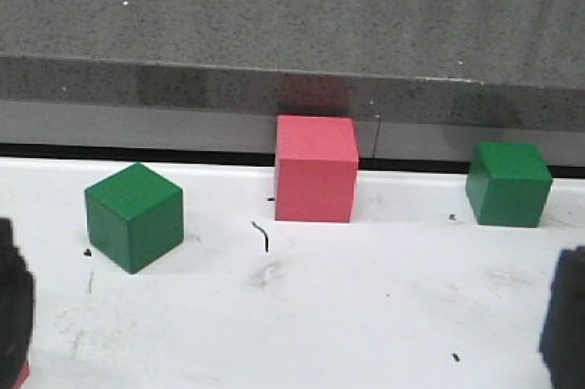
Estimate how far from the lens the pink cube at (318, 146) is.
Approx. 52.3cm

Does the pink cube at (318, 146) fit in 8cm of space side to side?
Yes

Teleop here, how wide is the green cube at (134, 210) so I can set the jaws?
Approx. 7.4cm

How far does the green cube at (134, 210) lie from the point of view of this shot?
Approx. 46.2cm

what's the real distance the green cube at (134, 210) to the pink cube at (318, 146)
Approx. 14.3cm

